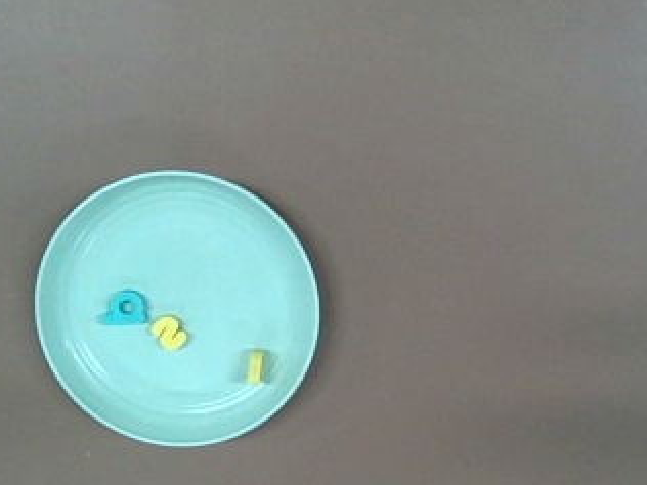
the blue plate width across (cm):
19.9
